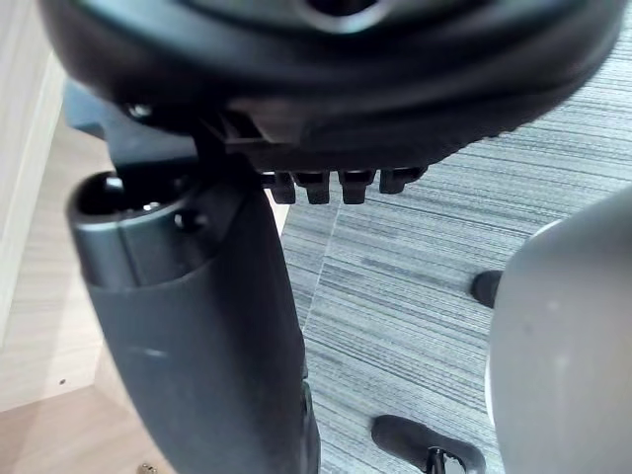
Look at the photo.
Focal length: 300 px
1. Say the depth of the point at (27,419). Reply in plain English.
About 21.1 in.
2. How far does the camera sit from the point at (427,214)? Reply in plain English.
Approximately 22.7 in.
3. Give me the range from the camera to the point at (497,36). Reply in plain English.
Depth: 1.6 in.
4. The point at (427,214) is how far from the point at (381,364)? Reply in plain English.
Estimated: 11.9 in.
